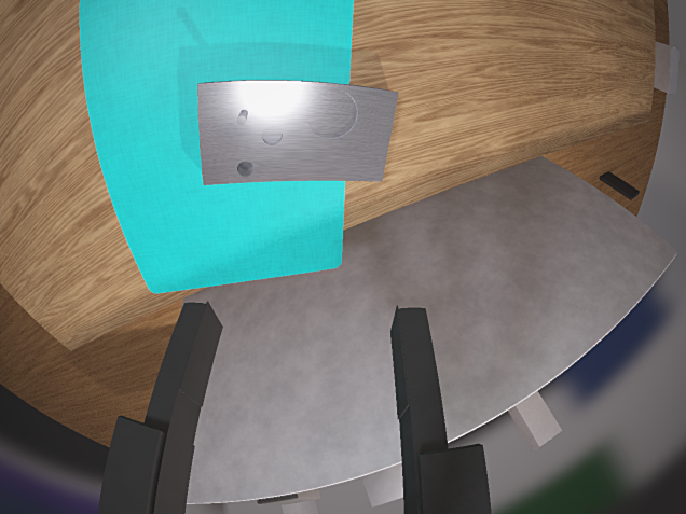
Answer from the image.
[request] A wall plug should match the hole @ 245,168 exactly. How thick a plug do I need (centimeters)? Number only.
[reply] 2
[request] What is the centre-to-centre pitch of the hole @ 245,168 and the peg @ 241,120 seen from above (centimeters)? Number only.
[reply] 6
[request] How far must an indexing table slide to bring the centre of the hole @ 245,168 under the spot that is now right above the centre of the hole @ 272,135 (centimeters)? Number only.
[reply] 5
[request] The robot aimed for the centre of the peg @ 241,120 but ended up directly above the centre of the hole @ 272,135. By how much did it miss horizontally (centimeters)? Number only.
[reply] 4
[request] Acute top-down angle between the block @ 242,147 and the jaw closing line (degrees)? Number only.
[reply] 7
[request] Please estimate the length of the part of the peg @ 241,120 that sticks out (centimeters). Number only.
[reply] 5
